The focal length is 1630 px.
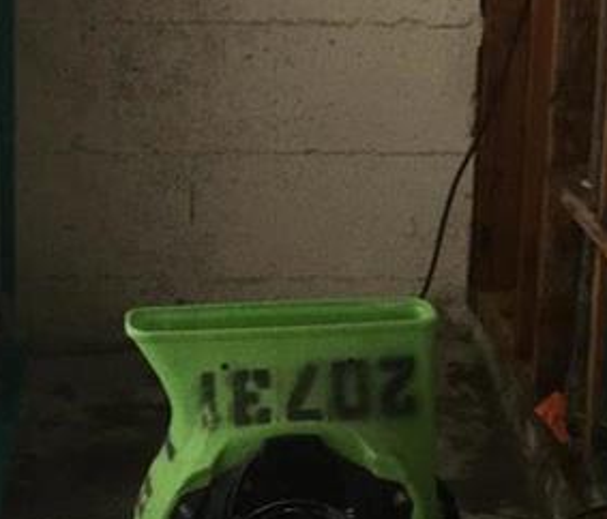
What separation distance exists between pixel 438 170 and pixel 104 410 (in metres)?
0.96

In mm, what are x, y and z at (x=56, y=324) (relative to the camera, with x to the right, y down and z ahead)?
(-575, 153, 3789)

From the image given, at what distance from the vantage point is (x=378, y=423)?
2.25 meters

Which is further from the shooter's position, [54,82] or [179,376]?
[54,82]

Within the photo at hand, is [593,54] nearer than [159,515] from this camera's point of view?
No

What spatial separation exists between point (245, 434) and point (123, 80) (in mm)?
1617

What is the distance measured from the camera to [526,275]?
11.0 feet

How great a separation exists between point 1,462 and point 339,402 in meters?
1.15

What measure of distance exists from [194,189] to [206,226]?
0.09 metres

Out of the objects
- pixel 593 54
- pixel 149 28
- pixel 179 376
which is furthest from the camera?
pixel 149 28

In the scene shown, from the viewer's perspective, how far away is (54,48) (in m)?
3.62

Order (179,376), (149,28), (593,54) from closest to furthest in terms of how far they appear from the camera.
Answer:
1. (179,376)
2. (593,54)
3. (149,28)

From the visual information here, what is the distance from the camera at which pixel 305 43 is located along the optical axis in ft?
12.0

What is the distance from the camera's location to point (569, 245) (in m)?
3.04

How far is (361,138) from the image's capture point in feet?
12.3

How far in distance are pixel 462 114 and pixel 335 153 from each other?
0.30 meters

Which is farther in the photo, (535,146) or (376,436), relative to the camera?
(535,146)

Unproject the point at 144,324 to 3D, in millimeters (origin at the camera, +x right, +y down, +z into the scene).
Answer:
(-217, 89, 2217)

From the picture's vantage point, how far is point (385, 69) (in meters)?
3.70

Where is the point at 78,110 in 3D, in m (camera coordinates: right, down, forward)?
(-0.50, -0.33, 3.65)

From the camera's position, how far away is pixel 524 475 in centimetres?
318

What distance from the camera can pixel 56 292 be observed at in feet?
12.4

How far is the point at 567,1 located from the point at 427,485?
1.13 meters
